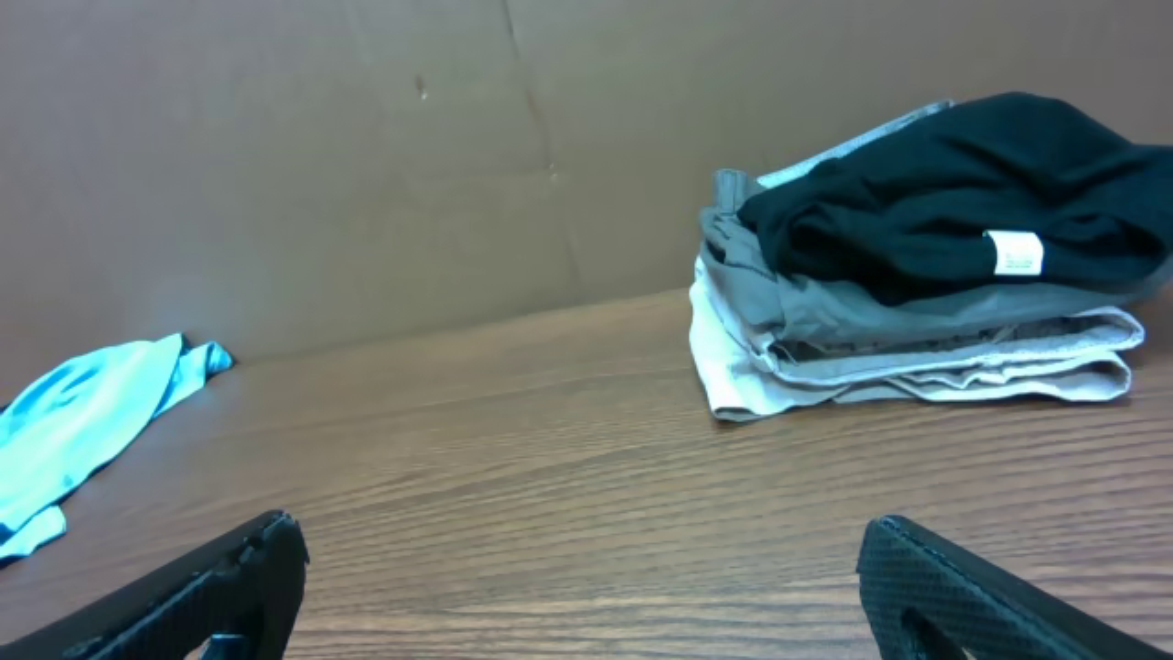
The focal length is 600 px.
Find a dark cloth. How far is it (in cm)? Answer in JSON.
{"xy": [1008, 164], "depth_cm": 41.4}
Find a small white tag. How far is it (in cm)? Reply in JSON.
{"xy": [1016, 244], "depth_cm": 35.8}
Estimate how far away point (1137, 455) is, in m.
0.307
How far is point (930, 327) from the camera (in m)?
0.361
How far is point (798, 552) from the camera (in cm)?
30.3
